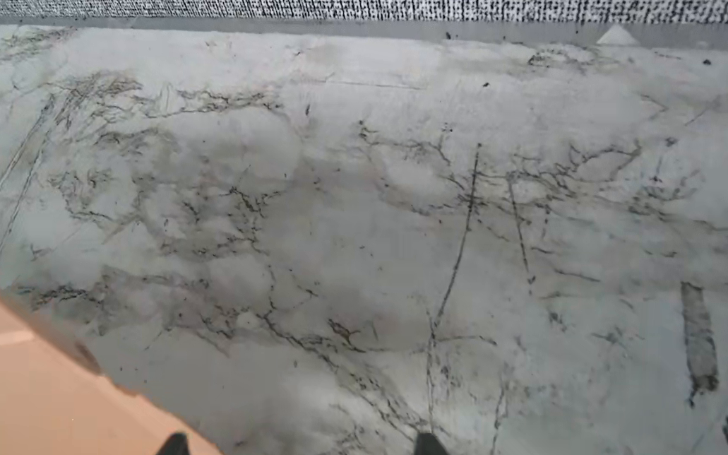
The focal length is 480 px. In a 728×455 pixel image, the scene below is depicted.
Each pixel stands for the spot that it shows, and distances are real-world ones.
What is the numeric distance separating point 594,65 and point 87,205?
0.340 meters

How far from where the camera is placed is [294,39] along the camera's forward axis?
35.3 centimetres

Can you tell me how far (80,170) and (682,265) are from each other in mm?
379

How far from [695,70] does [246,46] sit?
28.8 cm

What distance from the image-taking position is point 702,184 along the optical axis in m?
0.233

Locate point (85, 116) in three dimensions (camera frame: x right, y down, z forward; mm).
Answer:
(-240, -89, 375)

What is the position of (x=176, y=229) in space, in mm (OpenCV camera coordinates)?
(-122, 0, 294)

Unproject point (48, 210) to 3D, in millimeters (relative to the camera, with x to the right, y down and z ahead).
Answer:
(-241, -12, 333)

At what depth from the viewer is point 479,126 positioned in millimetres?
276

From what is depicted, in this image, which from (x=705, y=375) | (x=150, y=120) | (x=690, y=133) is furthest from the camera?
(x=150, y=120)

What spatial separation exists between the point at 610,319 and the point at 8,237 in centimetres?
39.0

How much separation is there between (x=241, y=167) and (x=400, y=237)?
0.119 meters

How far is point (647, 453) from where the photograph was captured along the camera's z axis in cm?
19.3

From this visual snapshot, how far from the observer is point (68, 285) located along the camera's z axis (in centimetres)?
29.4

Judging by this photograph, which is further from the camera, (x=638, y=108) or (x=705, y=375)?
(x=638, y=108)

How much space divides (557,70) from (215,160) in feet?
0.715

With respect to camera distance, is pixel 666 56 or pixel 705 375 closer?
pixel 705 375

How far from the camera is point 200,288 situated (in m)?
0.270

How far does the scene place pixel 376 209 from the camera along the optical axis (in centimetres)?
26.6

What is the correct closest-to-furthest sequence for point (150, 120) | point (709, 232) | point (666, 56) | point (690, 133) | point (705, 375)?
point (705, 375)
point (709, 232)
point (690, 133)
point (666, 56)
point (150, 120)

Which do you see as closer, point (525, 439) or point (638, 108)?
point (525, 439)

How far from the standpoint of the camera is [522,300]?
0.227 meters

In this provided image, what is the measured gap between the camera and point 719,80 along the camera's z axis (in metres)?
0.256
